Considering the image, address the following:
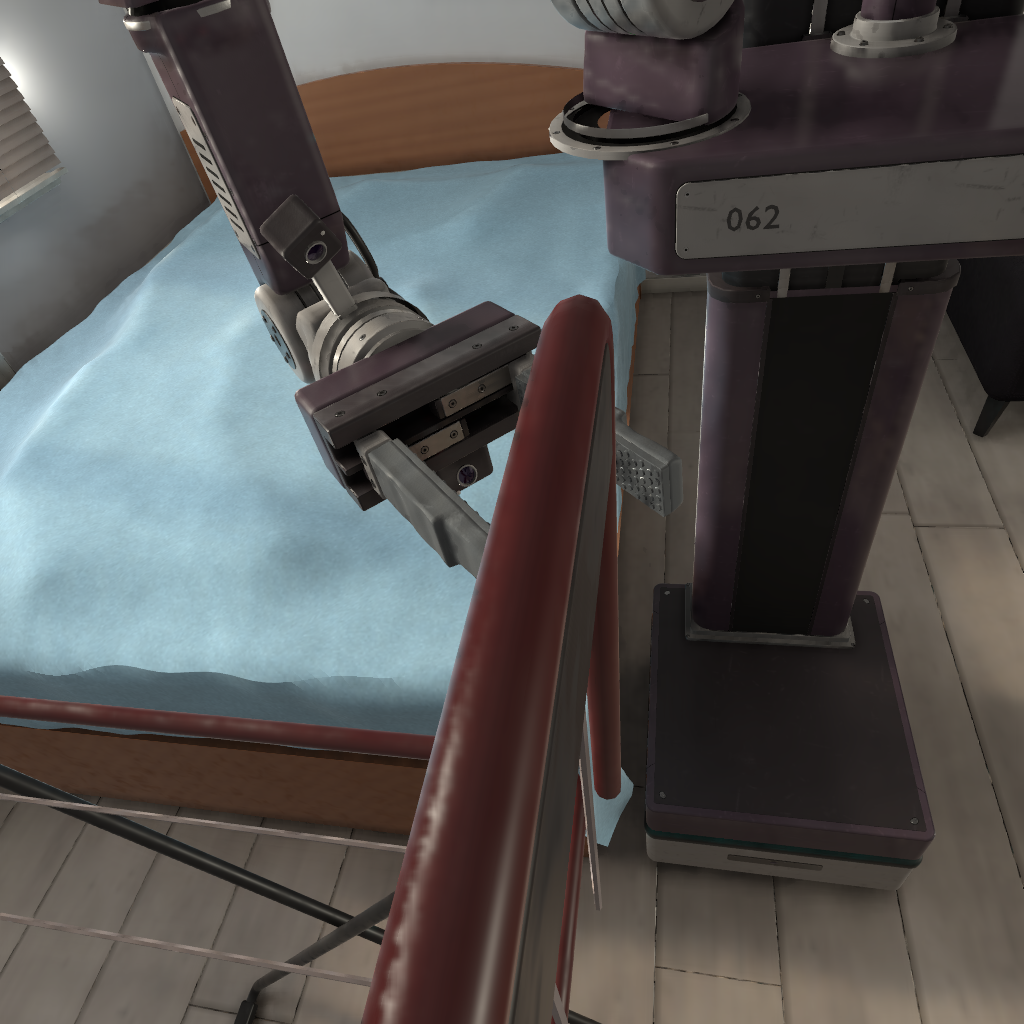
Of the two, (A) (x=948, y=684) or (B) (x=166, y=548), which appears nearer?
(B) (x=166, y=548)

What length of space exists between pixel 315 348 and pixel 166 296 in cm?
166.3

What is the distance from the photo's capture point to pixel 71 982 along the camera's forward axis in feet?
3.992

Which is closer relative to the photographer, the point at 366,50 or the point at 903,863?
the point at 903,863

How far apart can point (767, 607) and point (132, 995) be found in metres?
1.246

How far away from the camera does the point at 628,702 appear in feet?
4.703

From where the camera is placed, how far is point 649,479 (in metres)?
0.264

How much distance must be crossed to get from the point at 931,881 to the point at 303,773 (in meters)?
1.035

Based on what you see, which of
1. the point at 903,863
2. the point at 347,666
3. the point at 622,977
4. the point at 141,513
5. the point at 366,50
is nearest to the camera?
the point at 347,666

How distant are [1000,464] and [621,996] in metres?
1.496

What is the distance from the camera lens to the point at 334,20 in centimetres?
211.5

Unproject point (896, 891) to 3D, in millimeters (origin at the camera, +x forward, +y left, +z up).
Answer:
(1132, -618, -610)

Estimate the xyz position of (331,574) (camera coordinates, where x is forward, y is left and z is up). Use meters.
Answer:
(1.058, 0.271, -0.094)

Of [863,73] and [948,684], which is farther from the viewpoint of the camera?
[948,684]

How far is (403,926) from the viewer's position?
0.079 m

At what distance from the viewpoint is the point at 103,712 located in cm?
51.7

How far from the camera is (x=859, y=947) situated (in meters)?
1.087

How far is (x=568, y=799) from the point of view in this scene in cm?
13.8

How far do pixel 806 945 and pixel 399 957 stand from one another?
128.8 cm

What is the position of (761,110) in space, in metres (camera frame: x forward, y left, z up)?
(0.497, -0.176, 0.283)

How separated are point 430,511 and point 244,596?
877 millimetres

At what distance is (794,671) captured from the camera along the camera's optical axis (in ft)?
3.816

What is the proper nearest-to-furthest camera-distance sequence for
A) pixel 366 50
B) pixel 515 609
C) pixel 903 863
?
pixel 515 609 < pixel 903 863 < pixel 366 50
